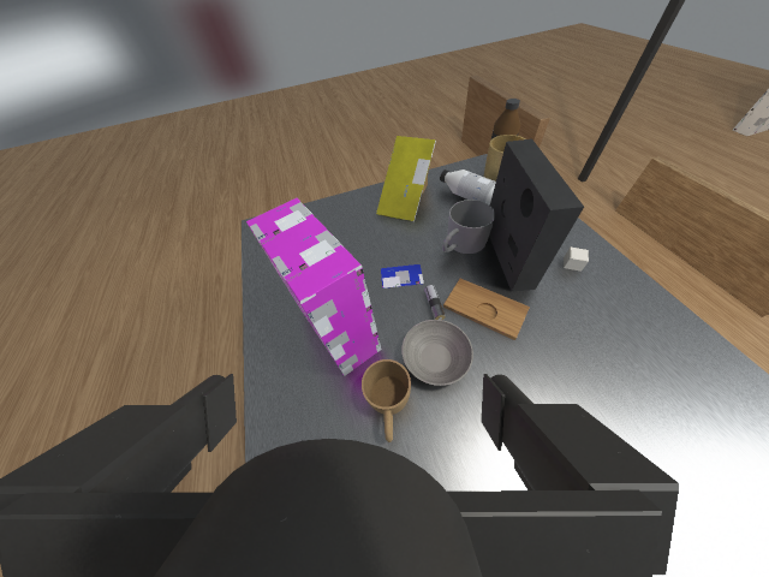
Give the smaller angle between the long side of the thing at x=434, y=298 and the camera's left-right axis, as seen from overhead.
80°

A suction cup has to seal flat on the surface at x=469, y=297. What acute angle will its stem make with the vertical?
0°

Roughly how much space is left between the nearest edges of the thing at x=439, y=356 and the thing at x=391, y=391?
8 mm

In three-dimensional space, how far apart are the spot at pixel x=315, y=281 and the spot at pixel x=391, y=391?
240 mm

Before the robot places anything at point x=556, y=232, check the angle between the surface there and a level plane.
90°

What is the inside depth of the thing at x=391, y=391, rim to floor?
55 mm

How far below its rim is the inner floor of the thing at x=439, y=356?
31 mm

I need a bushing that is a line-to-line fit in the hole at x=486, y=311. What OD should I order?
37 mm

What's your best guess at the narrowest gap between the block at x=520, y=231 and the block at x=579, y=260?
72 mm

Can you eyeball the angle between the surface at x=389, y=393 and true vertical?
90°

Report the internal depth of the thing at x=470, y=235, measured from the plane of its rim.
72 mm

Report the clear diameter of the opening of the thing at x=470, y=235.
87 mm

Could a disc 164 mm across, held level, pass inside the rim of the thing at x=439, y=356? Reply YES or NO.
NO

